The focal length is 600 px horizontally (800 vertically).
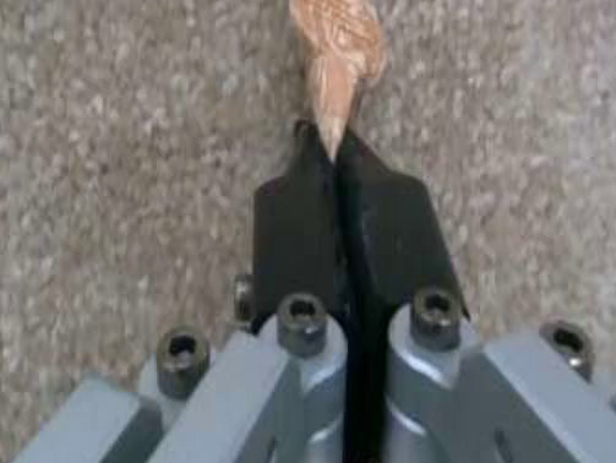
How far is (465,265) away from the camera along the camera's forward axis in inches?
5.13

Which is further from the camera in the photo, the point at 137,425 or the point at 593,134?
the point at 593,134

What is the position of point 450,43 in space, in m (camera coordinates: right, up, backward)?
(0.031, 0.031, -0.131)

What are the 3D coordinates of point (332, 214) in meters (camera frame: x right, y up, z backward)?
(0.004, 0.003, -0.113)

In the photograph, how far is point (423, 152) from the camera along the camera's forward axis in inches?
5.11

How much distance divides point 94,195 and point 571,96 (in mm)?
105

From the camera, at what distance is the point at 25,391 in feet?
0.40

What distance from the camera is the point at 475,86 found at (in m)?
0.13

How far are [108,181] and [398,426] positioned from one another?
7.0 cm

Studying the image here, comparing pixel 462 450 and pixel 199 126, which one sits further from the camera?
pixel 199 126

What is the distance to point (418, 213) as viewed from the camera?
111mm

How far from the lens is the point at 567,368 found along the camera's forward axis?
0.08 metres

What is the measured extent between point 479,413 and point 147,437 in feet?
0.15

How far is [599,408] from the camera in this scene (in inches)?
2.93

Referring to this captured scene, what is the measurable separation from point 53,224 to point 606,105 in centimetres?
12.2

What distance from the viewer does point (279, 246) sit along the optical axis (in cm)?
10.6

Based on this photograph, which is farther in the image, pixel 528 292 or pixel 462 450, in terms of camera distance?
pixel 528 292

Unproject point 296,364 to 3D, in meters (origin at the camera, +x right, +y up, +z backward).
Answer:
(-0.002, -0.014, -0.087)

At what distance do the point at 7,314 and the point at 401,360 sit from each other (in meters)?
0.08

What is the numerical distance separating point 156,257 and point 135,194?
0.01m

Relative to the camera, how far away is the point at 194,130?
0.12 metres
